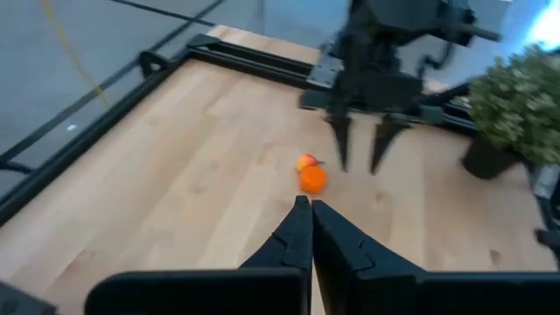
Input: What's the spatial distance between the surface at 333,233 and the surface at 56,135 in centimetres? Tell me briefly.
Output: About 199.9 centimeters apart.
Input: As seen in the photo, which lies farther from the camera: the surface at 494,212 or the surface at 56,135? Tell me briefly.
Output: That's the surface at 56,135.
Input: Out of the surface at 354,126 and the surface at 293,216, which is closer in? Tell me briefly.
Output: The nearer one is the surface at 293,216.
